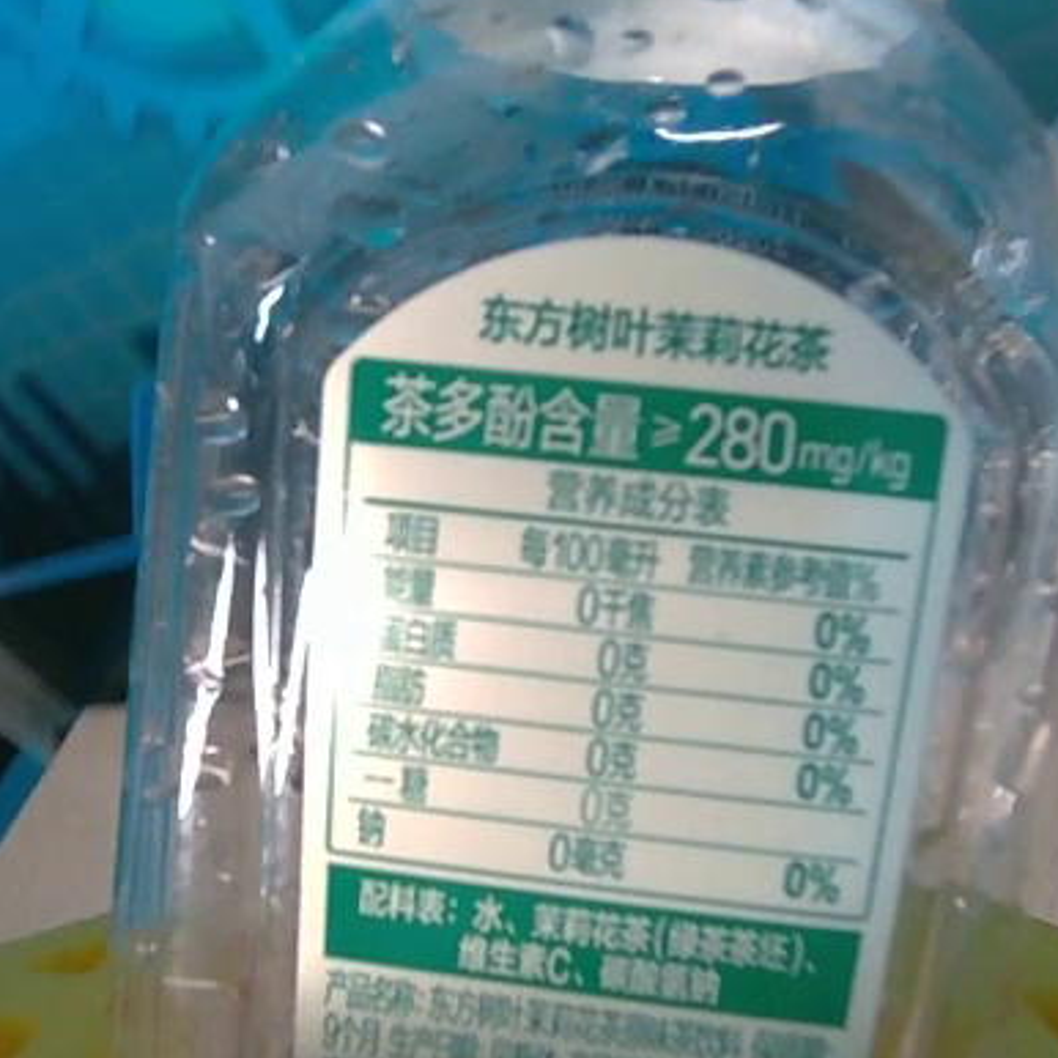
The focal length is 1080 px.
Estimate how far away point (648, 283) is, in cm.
5.8
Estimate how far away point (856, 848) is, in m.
0.060
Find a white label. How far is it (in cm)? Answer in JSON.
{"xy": [648, 486], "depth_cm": 5.9}
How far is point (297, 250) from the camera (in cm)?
6.5
